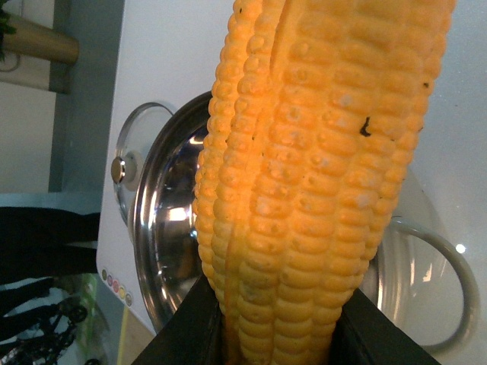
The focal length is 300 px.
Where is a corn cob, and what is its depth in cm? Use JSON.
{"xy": [319, 190], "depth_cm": 6.2}
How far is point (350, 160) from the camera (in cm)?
6.2
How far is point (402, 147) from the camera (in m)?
0.065
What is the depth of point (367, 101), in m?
0.060
